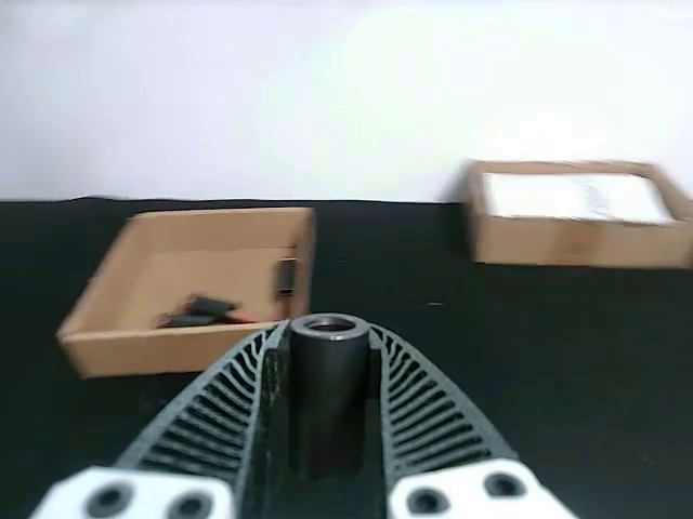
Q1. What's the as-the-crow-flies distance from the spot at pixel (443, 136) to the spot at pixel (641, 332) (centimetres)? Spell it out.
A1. Twenty-seven centimetres.

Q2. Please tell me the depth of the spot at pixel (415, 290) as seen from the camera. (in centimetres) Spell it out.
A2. Forty-one centimetres.

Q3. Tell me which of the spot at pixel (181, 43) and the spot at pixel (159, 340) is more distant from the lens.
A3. The spot at pixel (181, 43).

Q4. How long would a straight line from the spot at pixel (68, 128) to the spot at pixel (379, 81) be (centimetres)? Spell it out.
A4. Thirty-two centimetres.

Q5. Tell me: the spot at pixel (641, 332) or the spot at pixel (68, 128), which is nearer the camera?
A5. The spot at pixel (641, 332).

